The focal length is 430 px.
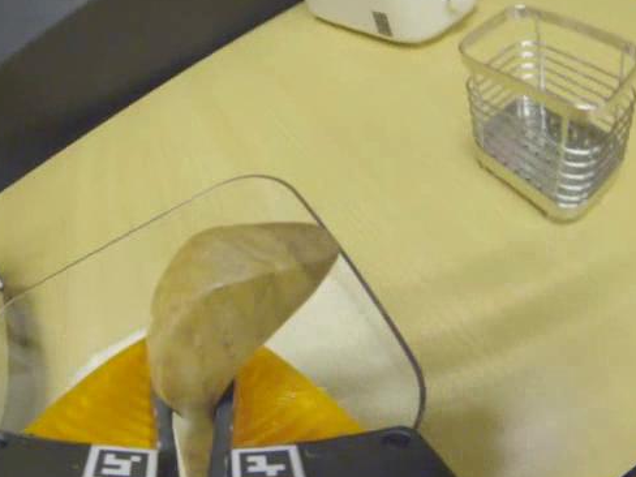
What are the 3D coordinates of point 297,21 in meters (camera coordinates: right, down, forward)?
(-0.010, -0.347, 0.543)

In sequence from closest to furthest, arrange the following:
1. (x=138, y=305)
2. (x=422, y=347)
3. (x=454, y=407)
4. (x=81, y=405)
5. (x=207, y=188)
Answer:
(x=81, y=405), (x=454, y=407), (x=422, y=347), (x=138, y=305), (x=207, y=188)

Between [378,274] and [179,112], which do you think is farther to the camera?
[179,112]

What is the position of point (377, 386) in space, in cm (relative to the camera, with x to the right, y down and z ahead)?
(4.1, 9.8, 24.0)

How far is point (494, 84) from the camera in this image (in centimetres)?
25.1

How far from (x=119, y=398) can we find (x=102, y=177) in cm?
44.3

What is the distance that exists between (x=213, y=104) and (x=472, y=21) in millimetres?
337

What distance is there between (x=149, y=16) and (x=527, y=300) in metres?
0.562

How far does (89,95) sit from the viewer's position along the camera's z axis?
52.5 centimetres

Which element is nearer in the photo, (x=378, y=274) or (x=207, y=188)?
(x=378, y=274)

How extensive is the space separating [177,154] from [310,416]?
405mm

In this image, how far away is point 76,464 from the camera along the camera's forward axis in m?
0.063

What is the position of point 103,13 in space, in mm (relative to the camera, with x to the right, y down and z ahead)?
(-265, -339, 439)

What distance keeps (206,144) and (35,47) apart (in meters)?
0.311

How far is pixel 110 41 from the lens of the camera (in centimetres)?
47.3

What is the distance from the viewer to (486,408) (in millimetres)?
212

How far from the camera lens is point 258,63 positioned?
1.667 ft

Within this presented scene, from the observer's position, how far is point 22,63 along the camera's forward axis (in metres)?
0.443

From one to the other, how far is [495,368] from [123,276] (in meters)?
0.312

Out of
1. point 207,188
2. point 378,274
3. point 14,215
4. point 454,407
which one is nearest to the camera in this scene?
point 454,407

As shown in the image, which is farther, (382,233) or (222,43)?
(222,43)

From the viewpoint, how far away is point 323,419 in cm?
10.4

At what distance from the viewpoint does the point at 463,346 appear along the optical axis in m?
0.240
